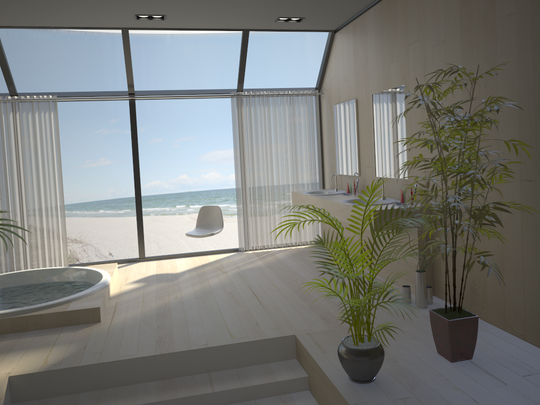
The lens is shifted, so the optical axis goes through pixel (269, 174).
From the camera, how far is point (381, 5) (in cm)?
457

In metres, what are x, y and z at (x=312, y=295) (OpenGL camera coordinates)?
(0.38, -1.08, -4.18)

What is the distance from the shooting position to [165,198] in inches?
631

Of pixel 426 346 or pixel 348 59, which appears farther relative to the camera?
pixel 348 59

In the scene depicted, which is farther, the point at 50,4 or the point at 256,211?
the point at 256,211

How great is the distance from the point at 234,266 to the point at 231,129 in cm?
1123

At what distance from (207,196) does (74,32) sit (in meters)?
6.83

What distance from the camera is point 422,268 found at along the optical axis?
12.3ft

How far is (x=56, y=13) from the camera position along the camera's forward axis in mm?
4554

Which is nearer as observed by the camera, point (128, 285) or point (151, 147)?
point (128, 285)

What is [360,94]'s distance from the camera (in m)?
5.16

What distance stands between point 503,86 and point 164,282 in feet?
11.8

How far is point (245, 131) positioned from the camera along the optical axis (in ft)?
20.0

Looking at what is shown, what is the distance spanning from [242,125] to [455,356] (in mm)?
4042

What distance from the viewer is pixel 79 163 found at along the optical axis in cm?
1506

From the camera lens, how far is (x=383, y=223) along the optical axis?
3.85 metres

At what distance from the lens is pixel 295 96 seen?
6.21 meters

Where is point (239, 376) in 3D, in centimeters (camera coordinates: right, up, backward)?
(-20, -133, -308)

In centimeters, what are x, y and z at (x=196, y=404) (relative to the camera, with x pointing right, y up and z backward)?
(-45, -141, -286)

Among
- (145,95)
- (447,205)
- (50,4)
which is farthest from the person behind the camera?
(145,95)

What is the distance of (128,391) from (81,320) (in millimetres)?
1001

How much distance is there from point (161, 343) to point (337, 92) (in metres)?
3.72

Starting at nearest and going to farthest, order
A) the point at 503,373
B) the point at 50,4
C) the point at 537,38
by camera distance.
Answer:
the point at 503,373 < the point at 537,38 < the point at 50,4
